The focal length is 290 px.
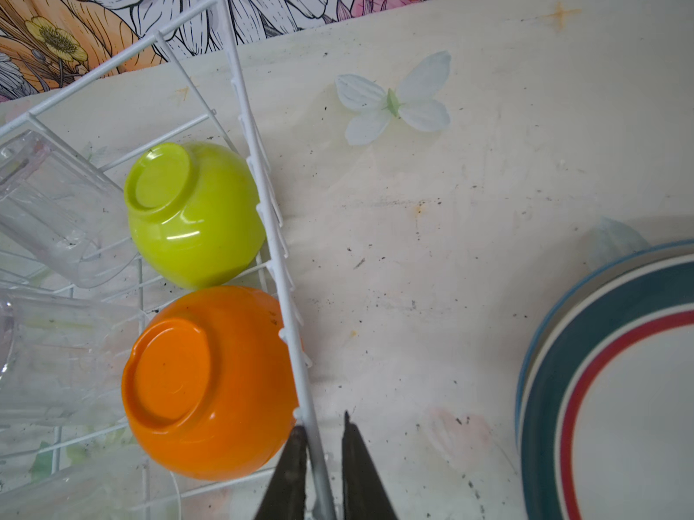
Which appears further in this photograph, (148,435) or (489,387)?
(489,387)

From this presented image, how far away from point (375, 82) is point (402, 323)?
212 mm

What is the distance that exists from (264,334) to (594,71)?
29.9 cm

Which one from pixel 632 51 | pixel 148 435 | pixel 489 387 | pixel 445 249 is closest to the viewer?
pixel 148 435

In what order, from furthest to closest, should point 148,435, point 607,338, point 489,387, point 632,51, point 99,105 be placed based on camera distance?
point 99,105 > point 632,51 > point 489,387 > point 607,338 > point 148,435

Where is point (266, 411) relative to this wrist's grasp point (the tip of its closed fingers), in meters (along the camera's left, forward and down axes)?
(0.034, 0.056, 0.020)

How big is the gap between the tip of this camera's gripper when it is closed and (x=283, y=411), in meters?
0.073

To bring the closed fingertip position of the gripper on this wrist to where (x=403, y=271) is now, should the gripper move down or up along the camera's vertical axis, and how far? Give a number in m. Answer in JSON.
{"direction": "up", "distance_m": 0.046}

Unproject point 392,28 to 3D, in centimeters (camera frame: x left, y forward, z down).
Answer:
(-4.3, 30.5, -21.3)

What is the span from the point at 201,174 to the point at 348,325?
13.9cm

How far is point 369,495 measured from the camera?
0.062 metres

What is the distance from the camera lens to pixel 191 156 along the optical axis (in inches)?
7.23

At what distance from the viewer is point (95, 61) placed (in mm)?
403

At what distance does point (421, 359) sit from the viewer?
19.6 centimetres

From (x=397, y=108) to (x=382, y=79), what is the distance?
38 mm

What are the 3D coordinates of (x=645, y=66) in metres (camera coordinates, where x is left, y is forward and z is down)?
(-0.212, 0.236, -0.129)

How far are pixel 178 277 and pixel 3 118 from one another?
1.734ft

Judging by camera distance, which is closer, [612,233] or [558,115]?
[612,233]

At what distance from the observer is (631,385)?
0.154 metres

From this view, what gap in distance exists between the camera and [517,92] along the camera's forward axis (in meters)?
0.251

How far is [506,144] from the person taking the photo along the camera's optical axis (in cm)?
23.7

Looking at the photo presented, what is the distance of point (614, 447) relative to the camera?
0.149 meters

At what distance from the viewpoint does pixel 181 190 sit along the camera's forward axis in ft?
0.579

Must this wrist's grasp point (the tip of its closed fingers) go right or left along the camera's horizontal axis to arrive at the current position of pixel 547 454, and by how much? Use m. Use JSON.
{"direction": "right", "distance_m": 0.102}

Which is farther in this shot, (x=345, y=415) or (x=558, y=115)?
(x=558, y=115)

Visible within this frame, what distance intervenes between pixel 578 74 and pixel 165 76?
435 mm

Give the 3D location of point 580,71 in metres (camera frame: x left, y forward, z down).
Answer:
(-0.176, 0.246, -0.134)
